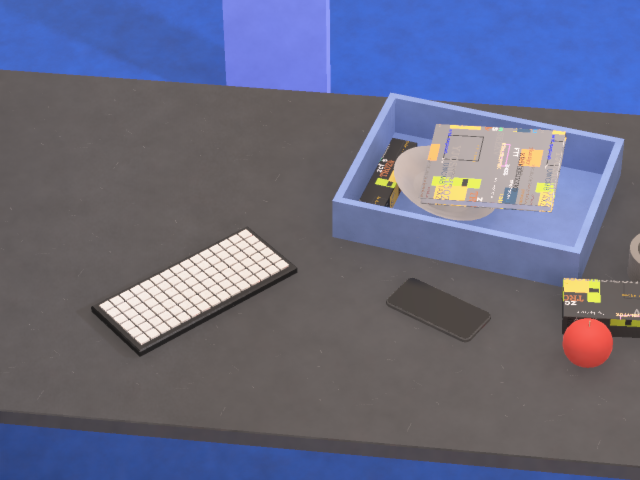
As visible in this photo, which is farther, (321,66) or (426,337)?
(321,66)

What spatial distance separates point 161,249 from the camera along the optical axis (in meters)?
3.351

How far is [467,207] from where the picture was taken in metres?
3.406

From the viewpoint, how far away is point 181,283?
10.706 feet

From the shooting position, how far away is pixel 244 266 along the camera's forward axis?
329.6 cm

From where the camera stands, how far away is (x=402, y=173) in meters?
3.407

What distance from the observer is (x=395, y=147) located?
3.477 m

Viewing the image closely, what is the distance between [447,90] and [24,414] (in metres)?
2.080

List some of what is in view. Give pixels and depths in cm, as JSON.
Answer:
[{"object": "phone", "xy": [438, 309], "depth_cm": 322.5}, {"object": "book", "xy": [493, 167], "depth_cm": 335.1}]

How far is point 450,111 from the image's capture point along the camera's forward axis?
3.501 meters

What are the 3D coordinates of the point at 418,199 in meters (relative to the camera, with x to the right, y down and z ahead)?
(0.158, -0.065, 3.380)

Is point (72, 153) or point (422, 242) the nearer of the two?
point (422, 242)

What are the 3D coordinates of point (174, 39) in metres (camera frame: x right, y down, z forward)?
(-0.352, -0.485, 5.100)

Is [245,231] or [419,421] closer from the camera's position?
[419,421]

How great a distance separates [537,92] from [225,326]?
1.890 metres

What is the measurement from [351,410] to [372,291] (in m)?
0.261

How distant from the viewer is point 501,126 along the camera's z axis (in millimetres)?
3485

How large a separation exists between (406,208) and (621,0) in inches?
77.34
